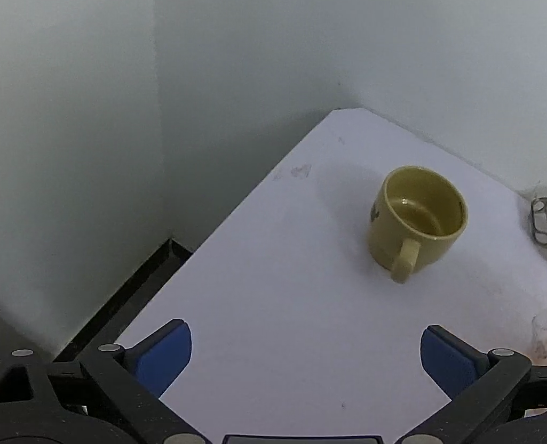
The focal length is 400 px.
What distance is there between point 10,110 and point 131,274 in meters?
0.576

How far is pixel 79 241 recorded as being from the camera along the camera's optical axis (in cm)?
73.8

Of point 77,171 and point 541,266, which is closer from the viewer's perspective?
point 541,266

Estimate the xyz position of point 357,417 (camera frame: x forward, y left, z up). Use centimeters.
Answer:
(30.0, -6.7, -16.5)

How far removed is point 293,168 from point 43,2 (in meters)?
0.416

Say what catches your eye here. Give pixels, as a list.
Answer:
- upright yellow cup (415,222)

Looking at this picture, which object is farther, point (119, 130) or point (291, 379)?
point (119, 130)

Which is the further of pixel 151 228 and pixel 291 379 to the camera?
pixel 151 228

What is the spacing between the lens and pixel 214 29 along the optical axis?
1.883 feet

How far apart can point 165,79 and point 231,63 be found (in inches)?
6.83

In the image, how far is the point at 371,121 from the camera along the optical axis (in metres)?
0.528

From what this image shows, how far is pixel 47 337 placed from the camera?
0.764 meters

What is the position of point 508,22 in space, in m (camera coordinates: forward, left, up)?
(0.350, -0.260, 0.229)

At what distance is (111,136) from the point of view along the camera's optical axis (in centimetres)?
67.6

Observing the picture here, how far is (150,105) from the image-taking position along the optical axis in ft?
2.366

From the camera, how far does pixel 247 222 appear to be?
0.415 metres

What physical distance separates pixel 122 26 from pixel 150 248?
57.7cm

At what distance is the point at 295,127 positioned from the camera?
62.3 cm
